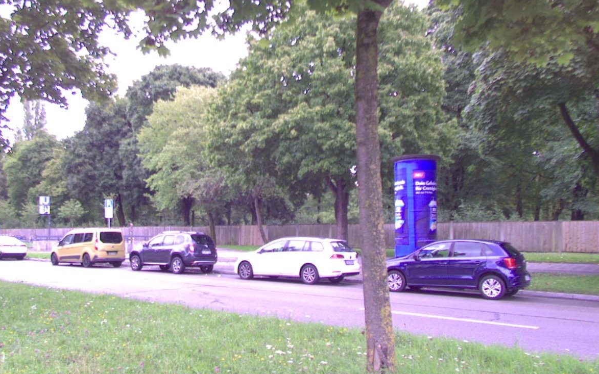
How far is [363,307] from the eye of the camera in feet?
33.8

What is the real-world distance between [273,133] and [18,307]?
17.9 metres

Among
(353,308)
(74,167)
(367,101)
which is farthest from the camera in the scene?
(74,167)

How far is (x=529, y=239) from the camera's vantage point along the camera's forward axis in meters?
32.1

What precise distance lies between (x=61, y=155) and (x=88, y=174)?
39.8 feet

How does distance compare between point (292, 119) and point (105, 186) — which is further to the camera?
point (105, 186)

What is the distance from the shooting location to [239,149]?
23.6m

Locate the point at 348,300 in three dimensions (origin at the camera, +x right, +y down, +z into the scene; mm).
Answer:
(1087, 2519, 11593)

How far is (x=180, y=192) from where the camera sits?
120 feet

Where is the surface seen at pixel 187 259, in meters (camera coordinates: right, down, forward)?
(-4.33, 2.70, 19.13)

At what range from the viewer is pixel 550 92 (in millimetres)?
12312

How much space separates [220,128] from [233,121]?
70 cm

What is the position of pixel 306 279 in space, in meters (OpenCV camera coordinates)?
(0.20, 2.80, 15.78)

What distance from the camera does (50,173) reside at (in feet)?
223

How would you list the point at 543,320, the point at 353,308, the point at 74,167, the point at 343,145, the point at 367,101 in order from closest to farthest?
the point at 367,101
the point at 543,320
the point at 353,308
the point at 343,145
the point at 74,167

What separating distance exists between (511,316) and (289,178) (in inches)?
835

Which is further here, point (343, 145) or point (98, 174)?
point (98, 174)

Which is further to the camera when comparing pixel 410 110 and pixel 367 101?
pixel 410 110

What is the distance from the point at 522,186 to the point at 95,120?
47.5m

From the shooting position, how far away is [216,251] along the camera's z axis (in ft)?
66.6

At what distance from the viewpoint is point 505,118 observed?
14.3 meters

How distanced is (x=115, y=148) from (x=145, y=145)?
20.0 meters

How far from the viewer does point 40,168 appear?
7311cm
